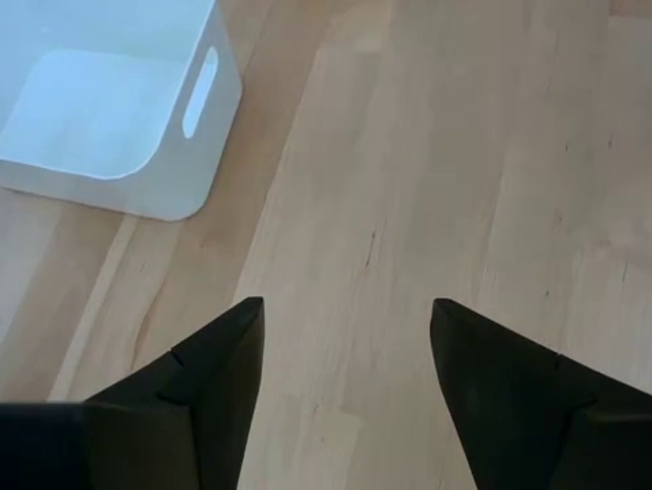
the white bin at pixel <79, 109> relative offset (hand frame) (inches; count left and down and forward as positive) ... [7.2, -1.6, 9.9]
